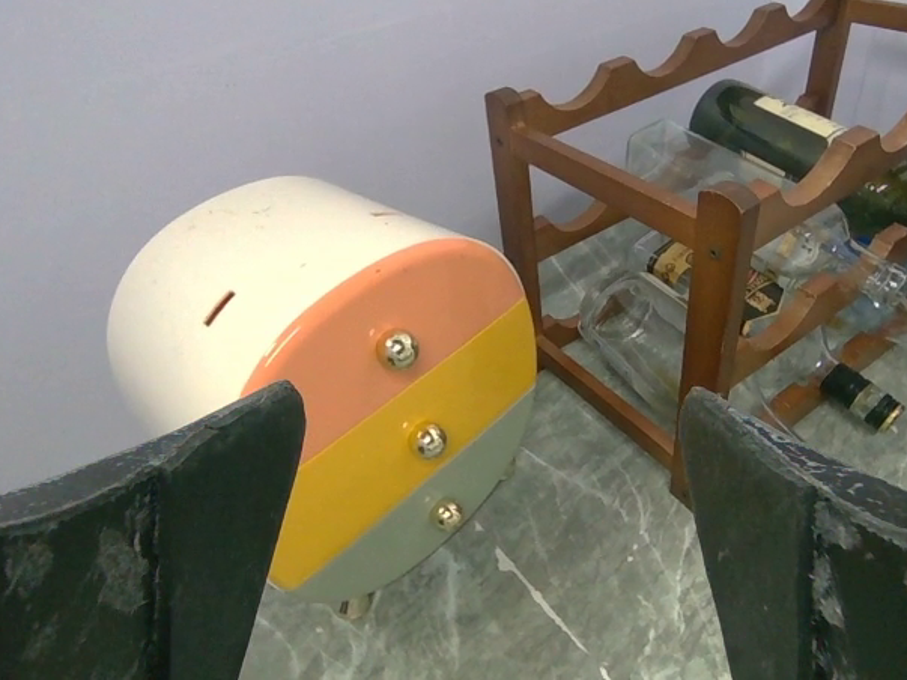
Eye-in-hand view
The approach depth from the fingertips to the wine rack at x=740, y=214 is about 17.8 centimetres.
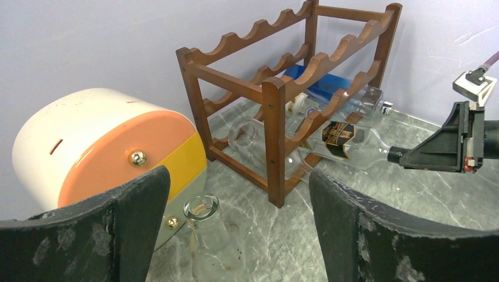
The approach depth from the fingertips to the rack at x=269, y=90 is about 18.6 centimetres.
